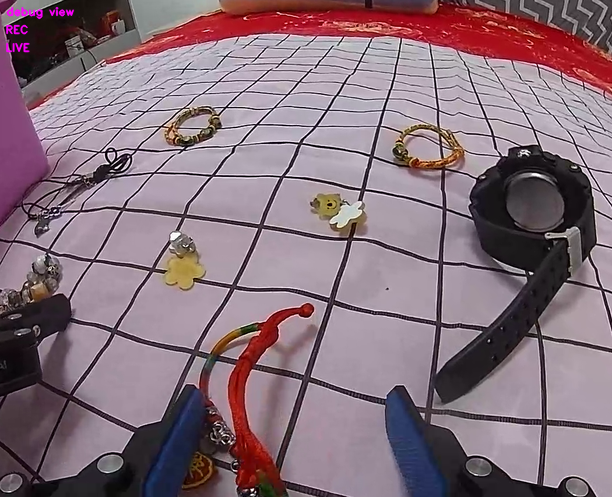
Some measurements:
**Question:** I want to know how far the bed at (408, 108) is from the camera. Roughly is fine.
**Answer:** 29cm.

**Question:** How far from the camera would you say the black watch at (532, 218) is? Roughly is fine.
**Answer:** 16cm.

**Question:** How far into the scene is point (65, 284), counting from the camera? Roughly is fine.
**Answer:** 17cm.

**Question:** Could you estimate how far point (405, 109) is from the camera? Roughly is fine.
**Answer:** 29cm.

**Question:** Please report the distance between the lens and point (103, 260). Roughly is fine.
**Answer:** 18cm.

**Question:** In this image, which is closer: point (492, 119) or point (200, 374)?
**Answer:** Point (200, 374).

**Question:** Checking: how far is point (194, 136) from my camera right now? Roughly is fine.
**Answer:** 27cm.

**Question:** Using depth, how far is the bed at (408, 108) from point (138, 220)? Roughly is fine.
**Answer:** 24cm.

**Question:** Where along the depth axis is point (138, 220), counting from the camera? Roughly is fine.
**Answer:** 20cm.

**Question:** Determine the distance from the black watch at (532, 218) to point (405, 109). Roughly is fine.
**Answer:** 17cm.

